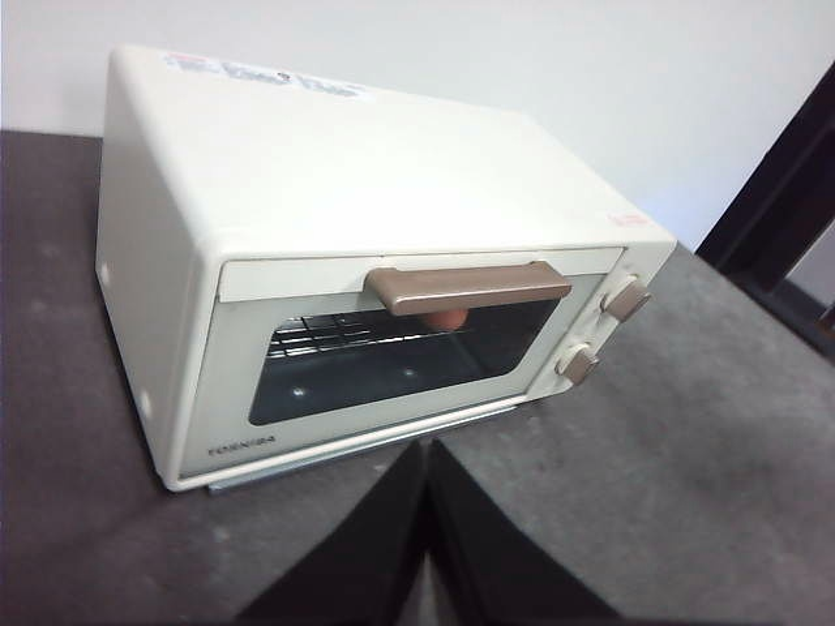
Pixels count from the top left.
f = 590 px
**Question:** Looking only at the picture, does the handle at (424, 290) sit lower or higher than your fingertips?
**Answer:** Higher.

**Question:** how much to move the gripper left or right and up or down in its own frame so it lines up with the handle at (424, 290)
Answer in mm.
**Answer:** 2 millimeters left, 24 millimeters down.

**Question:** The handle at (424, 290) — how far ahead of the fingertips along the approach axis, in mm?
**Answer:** 183 millimeters.

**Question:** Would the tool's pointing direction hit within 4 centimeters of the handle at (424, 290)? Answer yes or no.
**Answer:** Yes.

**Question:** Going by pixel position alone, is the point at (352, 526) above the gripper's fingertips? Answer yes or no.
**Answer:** No.

